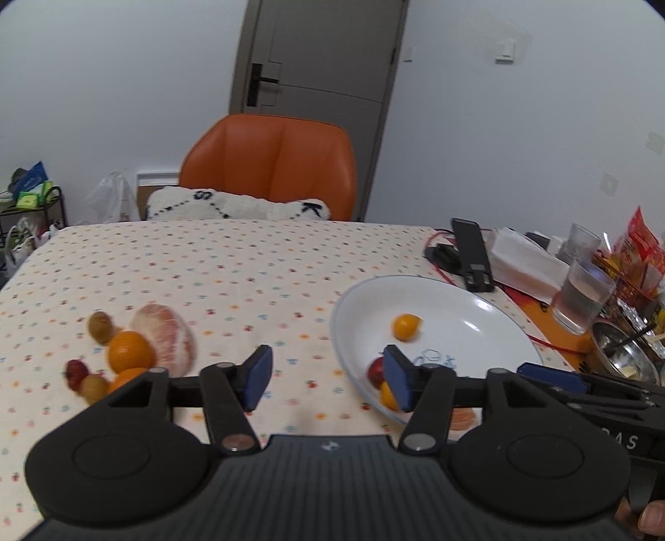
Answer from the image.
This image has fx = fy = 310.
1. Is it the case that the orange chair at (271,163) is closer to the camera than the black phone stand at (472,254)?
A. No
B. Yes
A
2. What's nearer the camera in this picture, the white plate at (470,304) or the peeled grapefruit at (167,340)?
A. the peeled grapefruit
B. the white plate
A
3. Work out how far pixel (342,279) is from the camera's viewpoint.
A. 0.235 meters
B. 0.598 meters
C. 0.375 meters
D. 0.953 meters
C
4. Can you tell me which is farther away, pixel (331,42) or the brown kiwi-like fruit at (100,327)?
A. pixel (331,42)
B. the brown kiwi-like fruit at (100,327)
A
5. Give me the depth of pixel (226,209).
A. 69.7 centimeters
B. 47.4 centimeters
A
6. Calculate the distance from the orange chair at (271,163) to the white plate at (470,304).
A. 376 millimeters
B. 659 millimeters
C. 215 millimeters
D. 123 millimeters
B
